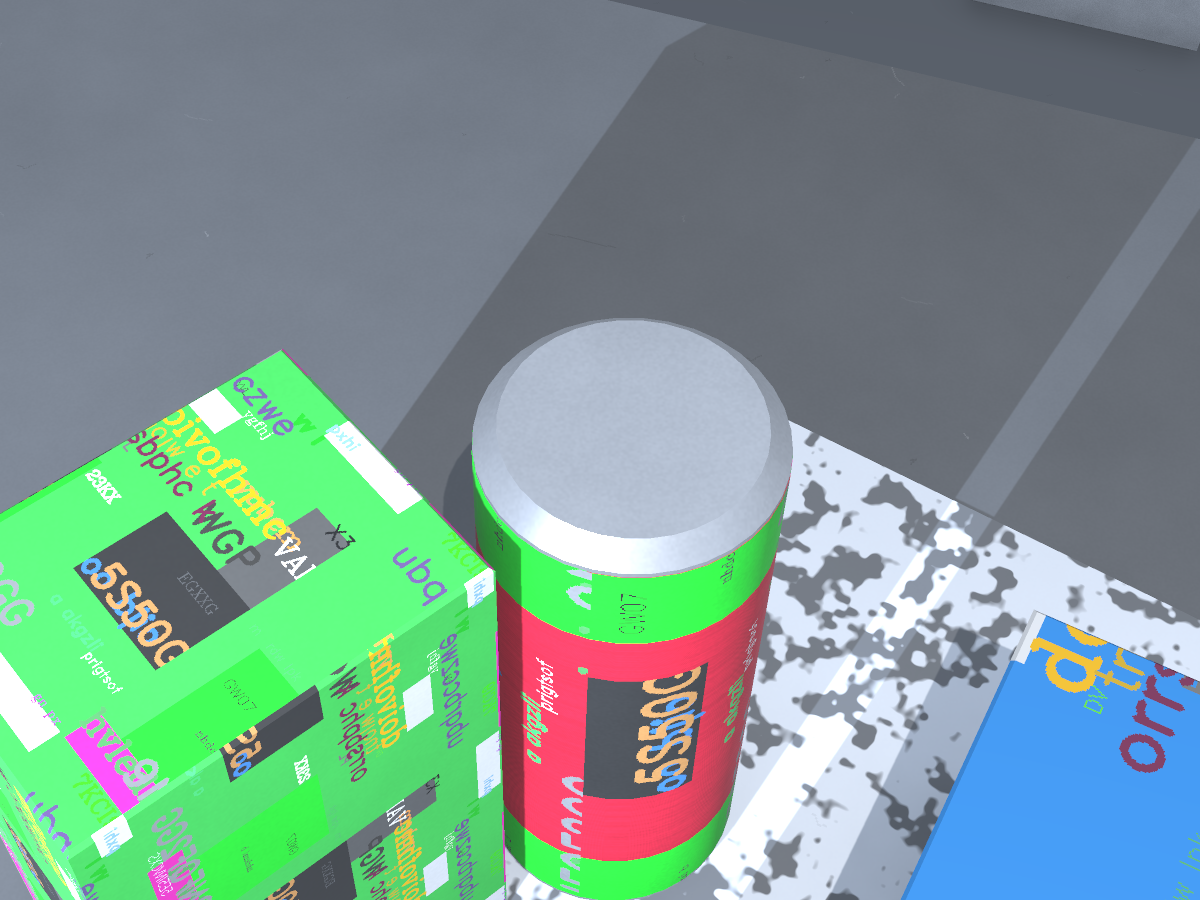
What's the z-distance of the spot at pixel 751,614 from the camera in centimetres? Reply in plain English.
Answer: The depth is 32.7 centimeters.
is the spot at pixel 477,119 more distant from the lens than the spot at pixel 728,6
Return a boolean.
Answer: False
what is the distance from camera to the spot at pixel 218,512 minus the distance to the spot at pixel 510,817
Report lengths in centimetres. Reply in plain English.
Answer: -8.7 centimeters.
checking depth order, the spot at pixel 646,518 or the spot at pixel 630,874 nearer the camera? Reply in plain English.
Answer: Going with the spot at pixel 646,518.
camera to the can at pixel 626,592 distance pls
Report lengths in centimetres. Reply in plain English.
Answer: Its depth is about 30.1 centimeters.
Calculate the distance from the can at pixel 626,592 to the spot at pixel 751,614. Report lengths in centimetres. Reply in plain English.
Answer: About 3.4 centimeters, straight-line.
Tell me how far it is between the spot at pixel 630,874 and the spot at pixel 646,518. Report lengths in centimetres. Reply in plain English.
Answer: roughly 11.7 centimeters
